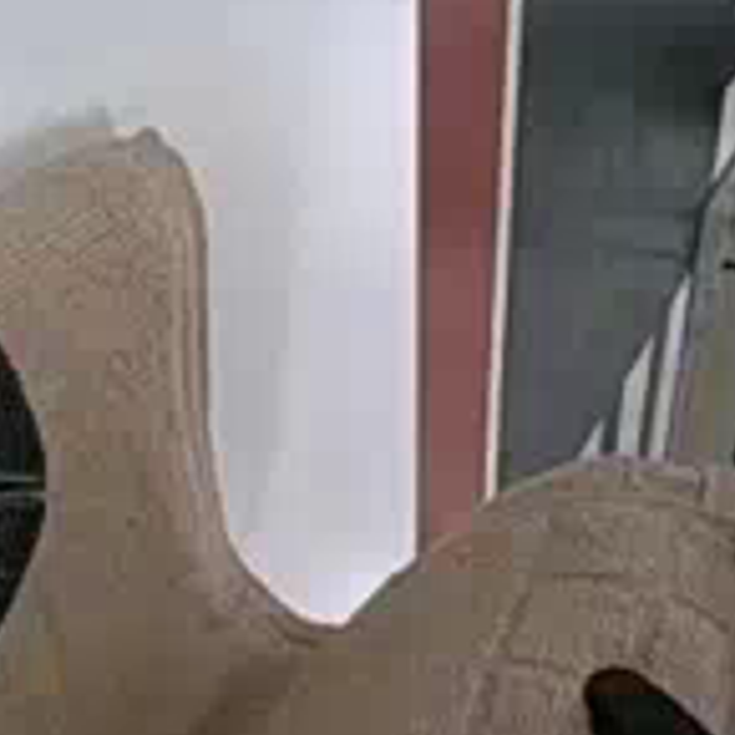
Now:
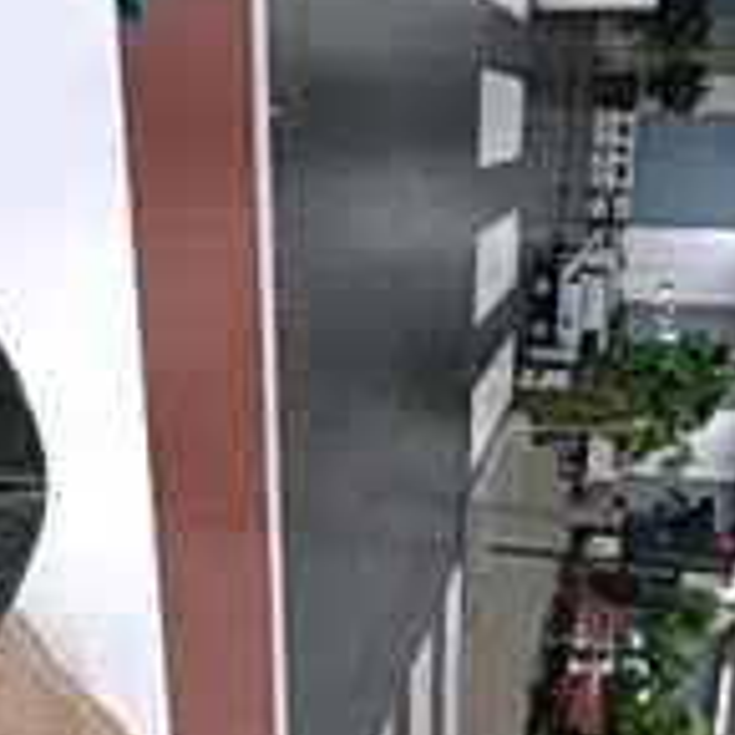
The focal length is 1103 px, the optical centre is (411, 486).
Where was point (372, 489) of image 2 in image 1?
[607, 186]
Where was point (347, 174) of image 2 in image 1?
out of view
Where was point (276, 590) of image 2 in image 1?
[499, 280]
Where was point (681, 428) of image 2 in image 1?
out of view
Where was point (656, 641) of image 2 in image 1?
out of view
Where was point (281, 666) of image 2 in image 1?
[498, 358]
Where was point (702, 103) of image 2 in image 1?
out of view
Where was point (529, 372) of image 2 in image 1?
out of view
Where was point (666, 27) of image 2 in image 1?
out of view
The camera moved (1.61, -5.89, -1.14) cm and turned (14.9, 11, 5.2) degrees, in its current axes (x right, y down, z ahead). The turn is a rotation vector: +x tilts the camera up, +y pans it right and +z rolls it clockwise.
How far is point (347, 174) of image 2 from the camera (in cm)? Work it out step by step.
In image 1: out of view, so can't triangulate
Depth: about 378.4 cm
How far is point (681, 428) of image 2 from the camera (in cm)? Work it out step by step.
In image 1: out of view, so can't triangulate
Depth: about 907.9 cm
